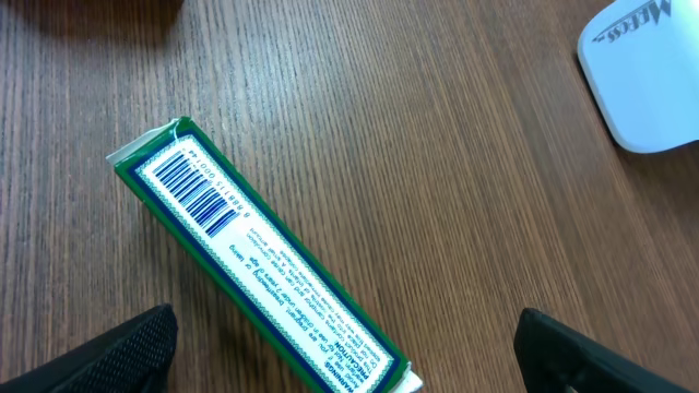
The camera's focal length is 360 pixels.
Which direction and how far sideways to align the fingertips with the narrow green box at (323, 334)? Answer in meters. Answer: Left: 0.006 metres.
